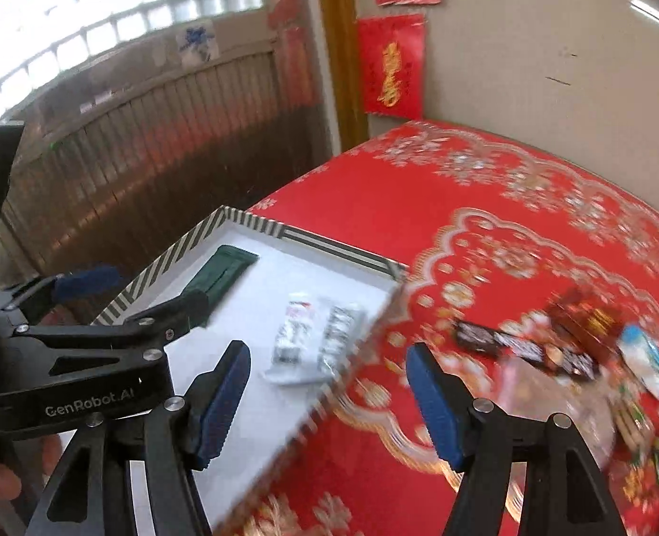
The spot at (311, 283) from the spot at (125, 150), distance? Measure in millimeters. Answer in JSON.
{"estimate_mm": 402}
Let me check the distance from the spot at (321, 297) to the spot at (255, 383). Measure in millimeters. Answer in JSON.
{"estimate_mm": 84}
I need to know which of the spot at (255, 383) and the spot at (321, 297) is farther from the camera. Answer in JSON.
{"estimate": "spot at (321, 297)"}
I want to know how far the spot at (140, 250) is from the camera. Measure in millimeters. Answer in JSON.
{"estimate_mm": 466}
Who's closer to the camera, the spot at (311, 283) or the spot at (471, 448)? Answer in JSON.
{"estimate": "spot at (471, 448)"}
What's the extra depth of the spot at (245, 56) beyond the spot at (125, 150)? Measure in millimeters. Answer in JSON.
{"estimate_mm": 74}
